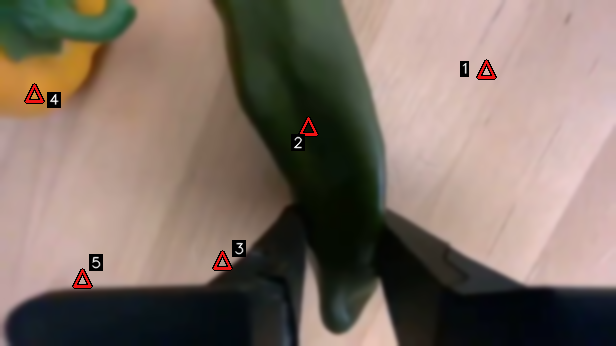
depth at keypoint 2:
8.6 centimeters.
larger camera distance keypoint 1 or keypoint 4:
Keypoint 1.
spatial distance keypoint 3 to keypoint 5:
5.8 centimeters.
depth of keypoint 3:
12.3 centimeters.
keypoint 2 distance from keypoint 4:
7.9 centimeters.
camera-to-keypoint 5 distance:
12.5 centimeters.
